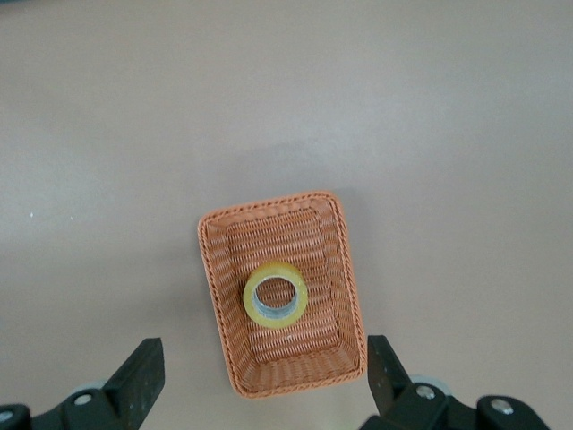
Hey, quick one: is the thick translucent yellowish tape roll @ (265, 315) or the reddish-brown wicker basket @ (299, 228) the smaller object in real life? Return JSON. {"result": "thick translucent yellowish tape roll"}
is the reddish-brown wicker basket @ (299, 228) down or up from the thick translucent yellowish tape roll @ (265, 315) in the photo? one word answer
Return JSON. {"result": "up"}
